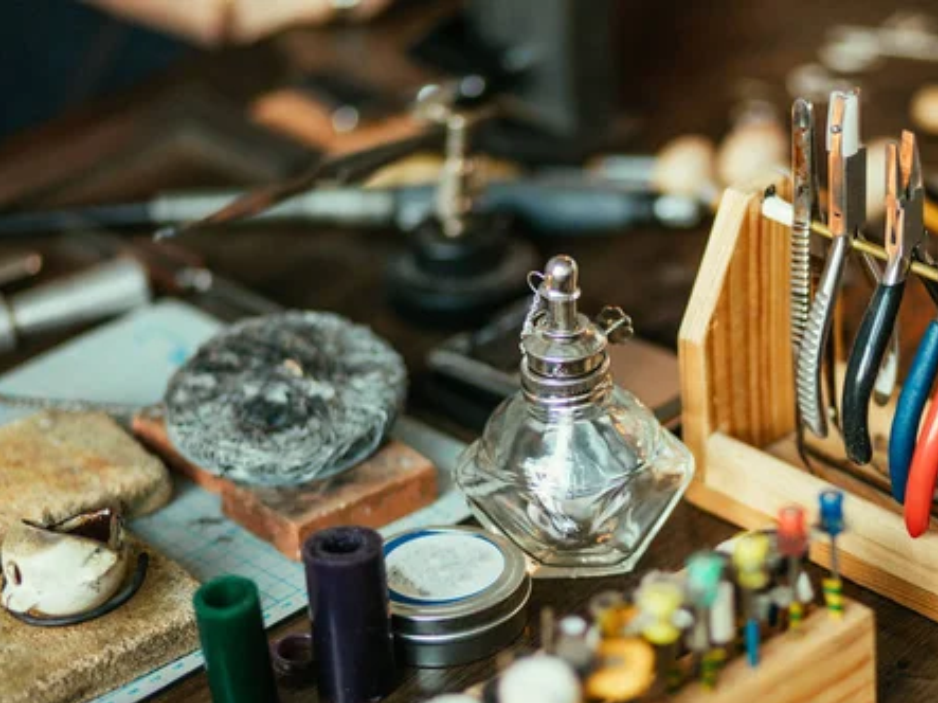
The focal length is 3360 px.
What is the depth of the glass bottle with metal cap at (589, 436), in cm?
119.2
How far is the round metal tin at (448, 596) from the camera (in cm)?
116.0
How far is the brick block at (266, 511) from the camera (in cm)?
124.0
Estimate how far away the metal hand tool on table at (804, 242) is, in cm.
119.0
